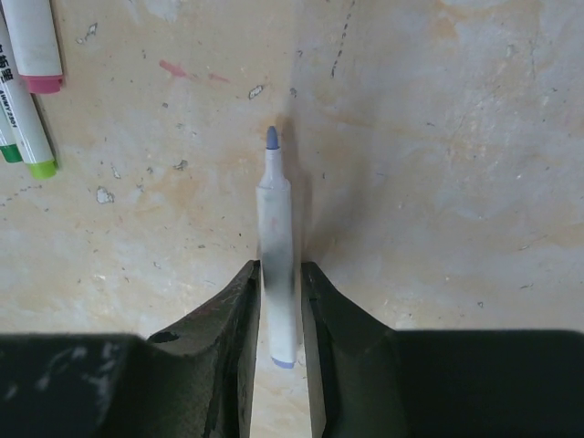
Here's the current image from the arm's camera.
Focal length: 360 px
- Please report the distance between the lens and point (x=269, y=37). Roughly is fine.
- Around 11 cm
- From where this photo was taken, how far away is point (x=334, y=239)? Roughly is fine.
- Around 14 cm
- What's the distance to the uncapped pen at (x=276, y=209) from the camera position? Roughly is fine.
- Around 13 cm
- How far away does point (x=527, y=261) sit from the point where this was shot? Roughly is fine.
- Around 13 cm
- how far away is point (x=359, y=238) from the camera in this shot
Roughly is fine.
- Around 14 cm
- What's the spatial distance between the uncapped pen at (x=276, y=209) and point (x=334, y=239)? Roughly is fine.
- Around 3 cm
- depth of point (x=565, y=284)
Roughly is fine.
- Around 13 cm
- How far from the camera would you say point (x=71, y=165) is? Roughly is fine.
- Around 15 cm
